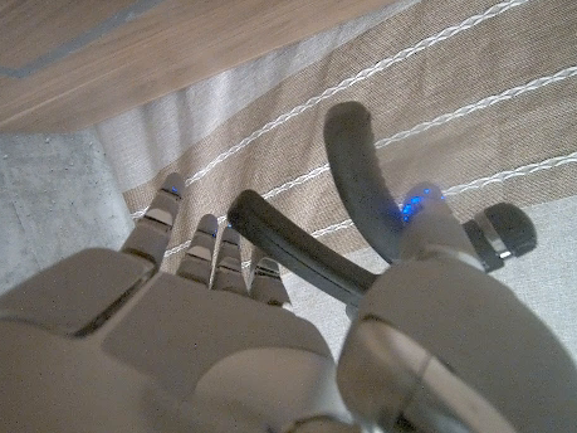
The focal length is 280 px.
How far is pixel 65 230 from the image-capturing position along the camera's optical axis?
1.763 ft

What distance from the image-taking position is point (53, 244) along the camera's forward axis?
511mm

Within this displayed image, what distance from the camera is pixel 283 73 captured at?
495 mm

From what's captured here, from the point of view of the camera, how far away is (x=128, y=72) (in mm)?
383

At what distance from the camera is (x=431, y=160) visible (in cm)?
47.8

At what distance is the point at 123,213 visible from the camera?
2.132ft

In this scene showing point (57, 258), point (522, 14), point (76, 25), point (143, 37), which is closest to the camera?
point (76, 25)

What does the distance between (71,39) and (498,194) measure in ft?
1.945

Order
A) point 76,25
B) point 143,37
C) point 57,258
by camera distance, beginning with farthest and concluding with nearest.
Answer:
point 57,258 → point 143,37 → point 76,25

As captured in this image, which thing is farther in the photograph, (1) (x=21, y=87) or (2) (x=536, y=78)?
(2) (x=536, y=78)

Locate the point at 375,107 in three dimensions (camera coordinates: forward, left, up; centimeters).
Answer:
(48.0, -13.9, 16.4)

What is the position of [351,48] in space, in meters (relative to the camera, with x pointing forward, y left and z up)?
(0.463, -0.097, 0.245)

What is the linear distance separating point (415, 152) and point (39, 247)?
2.259 feet

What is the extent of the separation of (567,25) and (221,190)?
563 millimetres

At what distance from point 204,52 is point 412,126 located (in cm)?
33.6

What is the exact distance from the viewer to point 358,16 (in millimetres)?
446

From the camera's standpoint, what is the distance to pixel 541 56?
16.59 inches

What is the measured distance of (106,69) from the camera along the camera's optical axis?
35.4cm

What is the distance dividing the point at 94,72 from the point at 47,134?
0.304 meters

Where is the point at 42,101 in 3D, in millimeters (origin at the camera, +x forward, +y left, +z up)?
(382, 360, 155)

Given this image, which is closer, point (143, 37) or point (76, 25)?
point (76, 25)

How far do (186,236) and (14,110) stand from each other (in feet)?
1.145
